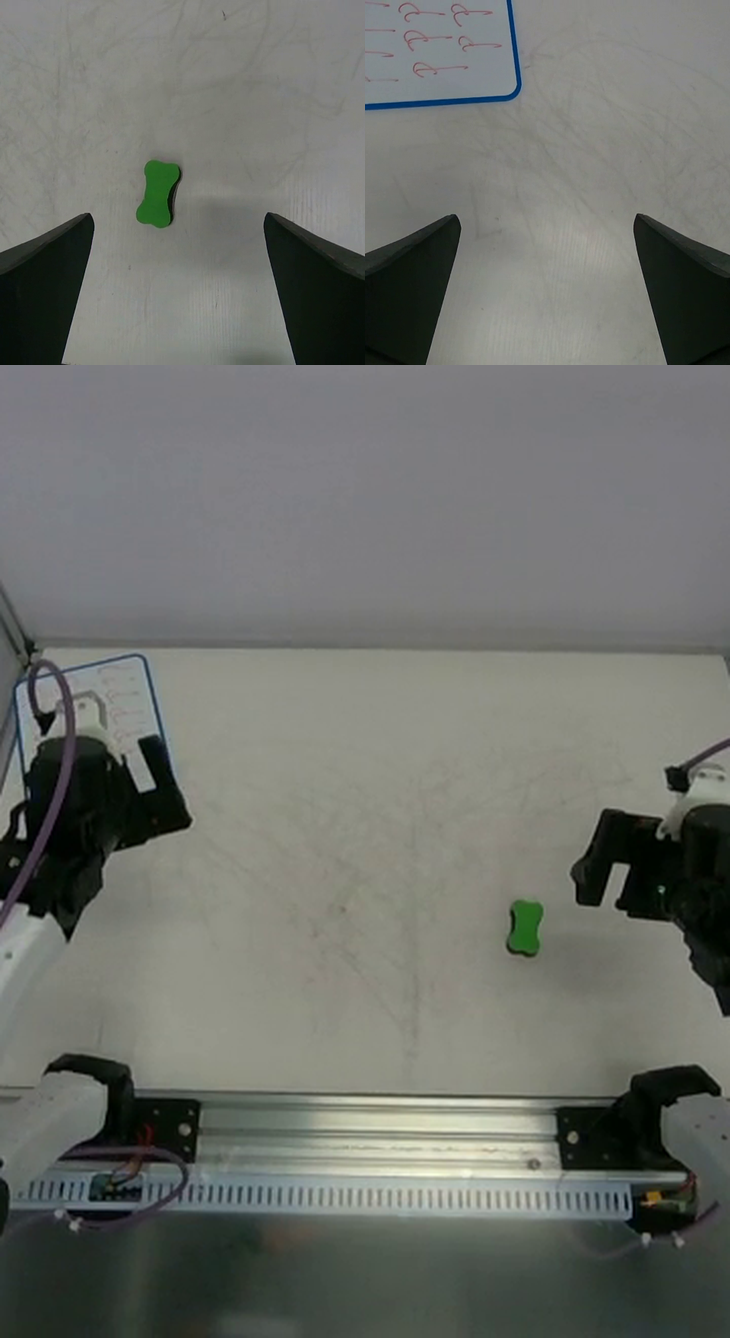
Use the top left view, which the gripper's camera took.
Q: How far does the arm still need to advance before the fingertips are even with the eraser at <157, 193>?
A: about 117mm
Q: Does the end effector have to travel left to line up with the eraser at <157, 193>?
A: yes
